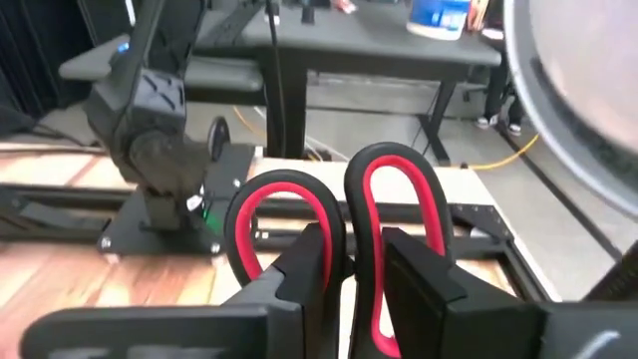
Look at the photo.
A string stretched from point (549, 180) to point (276, 240) would measure 2.34 m.
The camera is separated from point (480, 116) by 2.73 m.
From the lens, point (10, 22) is about 2.15 m away.
A string stretched from point (551, 30) to point (97, 54) would measure 0.81 m.
